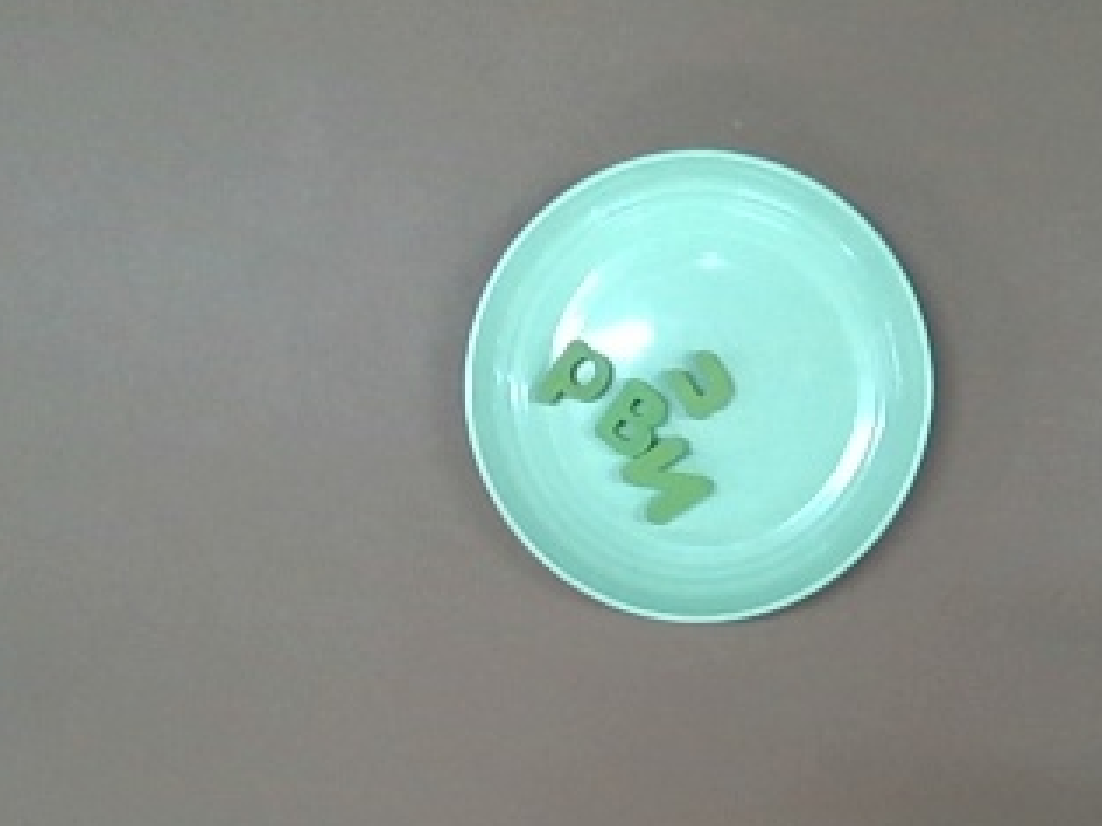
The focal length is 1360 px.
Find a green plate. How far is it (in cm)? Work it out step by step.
Location: (701, 341)
Opposite edges: (699, 152), (699, 621)
Span in the image = 621 - 152 = 469 px
True span: about 19.9 cm
Depth = focal length * true span / span in the image = 1360 * 19.9 / 469 = 57.7 cm
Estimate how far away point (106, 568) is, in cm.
62.3
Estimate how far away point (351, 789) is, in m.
0.631
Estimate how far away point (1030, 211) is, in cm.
58.9
